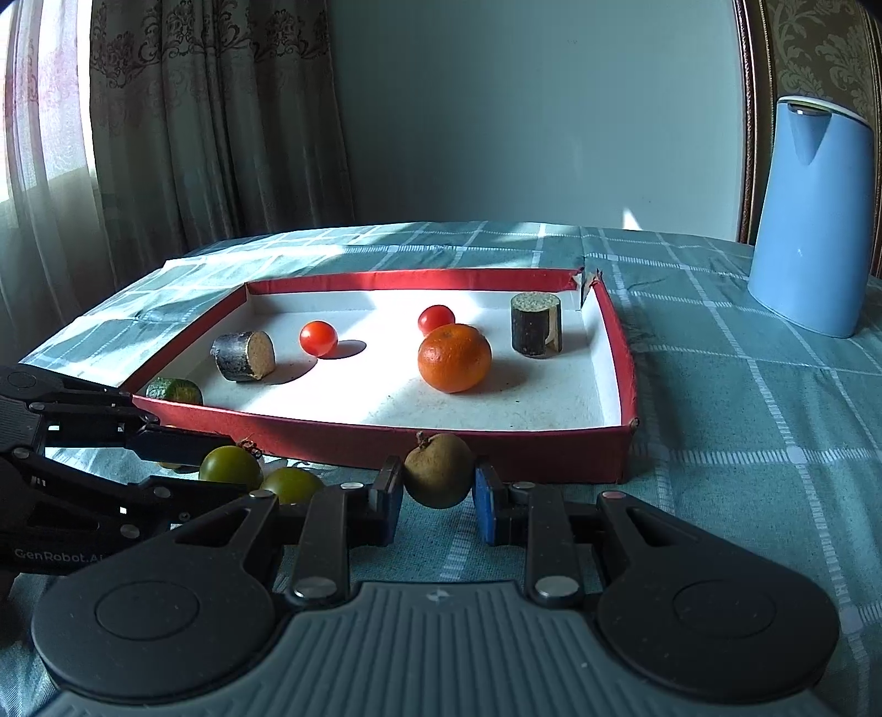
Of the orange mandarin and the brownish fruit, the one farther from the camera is the orange mandarin.
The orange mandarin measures 4.4 centimeters across.
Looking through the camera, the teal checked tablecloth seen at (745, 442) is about 17.9 centimeters away.
